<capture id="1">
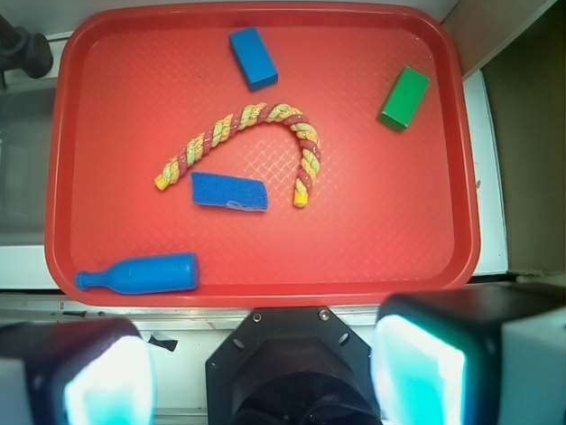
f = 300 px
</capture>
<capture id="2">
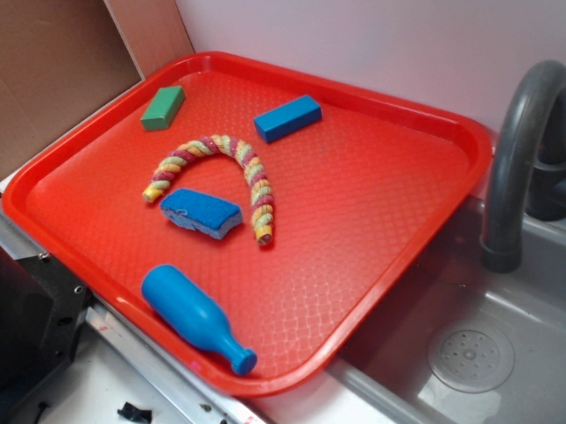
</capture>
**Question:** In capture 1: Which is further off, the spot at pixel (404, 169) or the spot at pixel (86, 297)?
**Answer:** spot at pixel (404, 169)

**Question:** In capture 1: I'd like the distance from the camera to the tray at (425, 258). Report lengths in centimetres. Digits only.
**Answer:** 29.0

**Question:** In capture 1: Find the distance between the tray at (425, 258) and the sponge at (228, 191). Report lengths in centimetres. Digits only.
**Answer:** 19.8

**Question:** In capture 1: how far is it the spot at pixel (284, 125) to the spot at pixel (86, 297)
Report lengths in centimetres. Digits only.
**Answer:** 24.7

